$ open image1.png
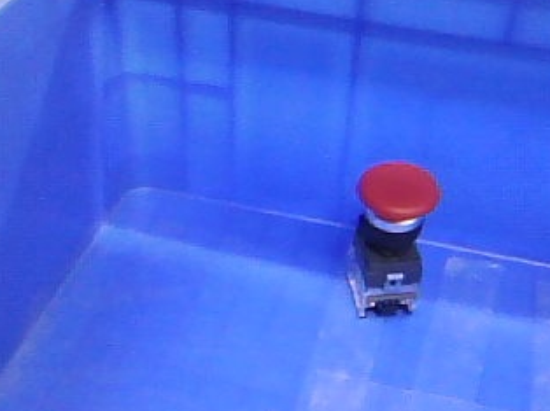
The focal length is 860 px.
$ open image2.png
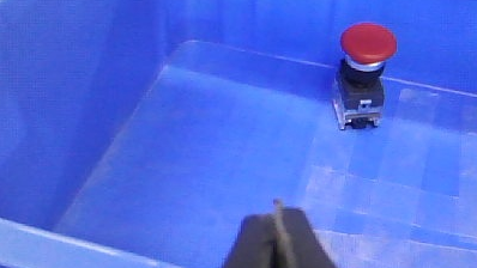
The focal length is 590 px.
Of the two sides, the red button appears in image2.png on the right.
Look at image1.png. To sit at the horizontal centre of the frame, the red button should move left.
